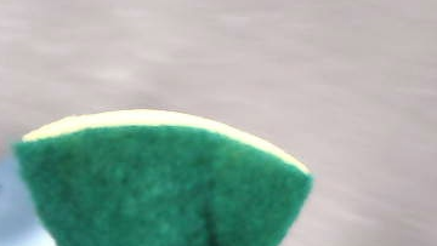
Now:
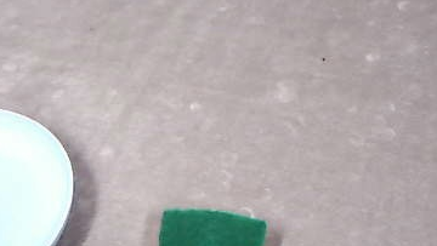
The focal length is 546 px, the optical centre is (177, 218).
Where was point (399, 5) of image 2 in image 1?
out of view
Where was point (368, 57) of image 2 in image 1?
out of view
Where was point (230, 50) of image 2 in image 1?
[408, 143]
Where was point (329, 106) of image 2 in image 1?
out of view
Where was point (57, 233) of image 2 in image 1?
out of view
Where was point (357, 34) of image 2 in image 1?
out of view
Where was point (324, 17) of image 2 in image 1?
out of view
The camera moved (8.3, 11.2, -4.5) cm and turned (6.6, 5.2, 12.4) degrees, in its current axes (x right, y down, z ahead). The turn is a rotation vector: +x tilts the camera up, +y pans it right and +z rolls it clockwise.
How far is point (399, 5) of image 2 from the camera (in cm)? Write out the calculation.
Match in image 1: out of view, so can't triangulate
Depth by eye ~ 51.5 cm
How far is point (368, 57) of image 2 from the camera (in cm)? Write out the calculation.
Match in image 1: out of view, so can't triangulate
Depth by eye ~ 47.4 cm
